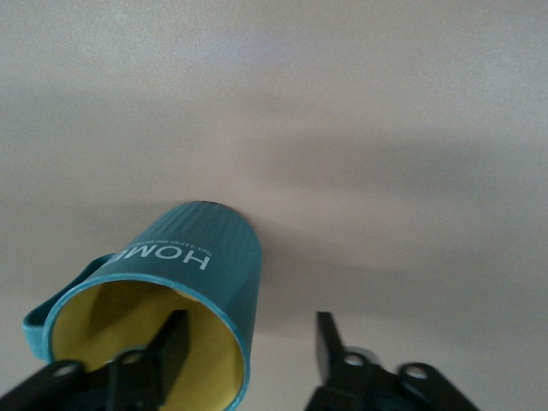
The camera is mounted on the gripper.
Query: How far is the cup near (197, 258) displaced sideways from the gripper fingers? Answer in a sentence.
Result: Seen from the wrist camera, the cup near (197, 258) is offset from the fingertips by 0.02 m to the left.
